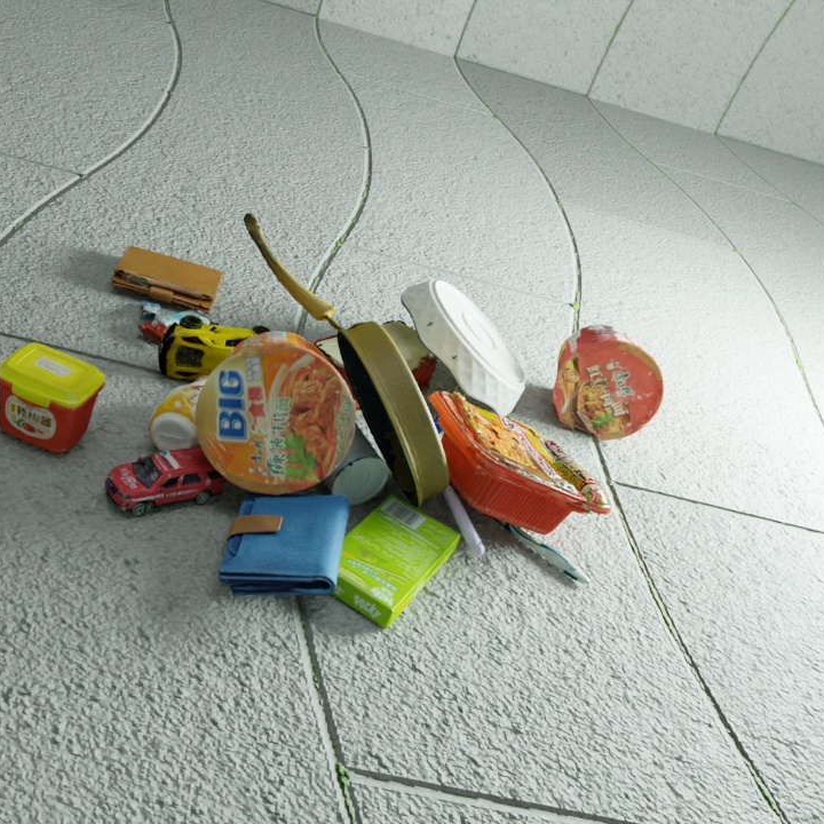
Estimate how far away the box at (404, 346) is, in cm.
127.3
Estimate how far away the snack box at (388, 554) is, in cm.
101.3
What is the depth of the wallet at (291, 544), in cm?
96.4
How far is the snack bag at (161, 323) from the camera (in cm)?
126.9
